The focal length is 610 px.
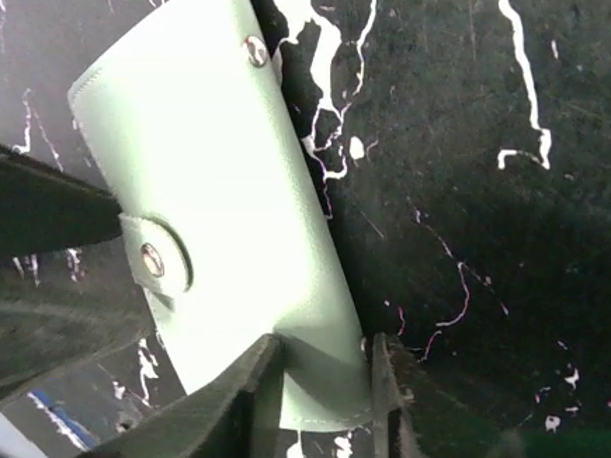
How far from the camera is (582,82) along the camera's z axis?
99 millimetres

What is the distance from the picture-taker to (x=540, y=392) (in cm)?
12.3

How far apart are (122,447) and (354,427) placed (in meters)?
0.102

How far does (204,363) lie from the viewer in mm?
177

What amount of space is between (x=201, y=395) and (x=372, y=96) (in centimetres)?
6.9

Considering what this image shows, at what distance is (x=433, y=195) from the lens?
126 millimetres

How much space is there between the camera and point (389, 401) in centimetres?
9.9

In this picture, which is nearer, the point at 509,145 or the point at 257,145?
the point at 509,145

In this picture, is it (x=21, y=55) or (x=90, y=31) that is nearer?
(x=90, y=31)

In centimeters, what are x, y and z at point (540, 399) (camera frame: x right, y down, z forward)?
(5.0, 3.6, 12.4)

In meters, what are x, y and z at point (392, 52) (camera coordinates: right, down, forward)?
(0.017, -0.035, 0.122)

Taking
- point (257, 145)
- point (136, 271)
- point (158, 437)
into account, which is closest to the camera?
point (158, 437)

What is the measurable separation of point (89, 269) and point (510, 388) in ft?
0.573

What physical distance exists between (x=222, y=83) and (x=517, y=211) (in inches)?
2.79

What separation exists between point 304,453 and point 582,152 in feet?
0.431

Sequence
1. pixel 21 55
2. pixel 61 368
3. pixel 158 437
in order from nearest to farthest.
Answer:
pixel 158 437 < pixel 61 368 < pixel 21 55

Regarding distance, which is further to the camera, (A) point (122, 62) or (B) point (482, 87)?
(A) point (122, 62)

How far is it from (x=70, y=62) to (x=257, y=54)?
0.092m

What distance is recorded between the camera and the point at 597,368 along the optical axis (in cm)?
11.3

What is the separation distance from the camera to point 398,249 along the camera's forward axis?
137 mm

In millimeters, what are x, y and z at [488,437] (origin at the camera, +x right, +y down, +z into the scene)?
(24, 28, 77)

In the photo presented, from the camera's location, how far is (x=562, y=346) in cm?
11.7

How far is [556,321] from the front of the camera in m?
0.115
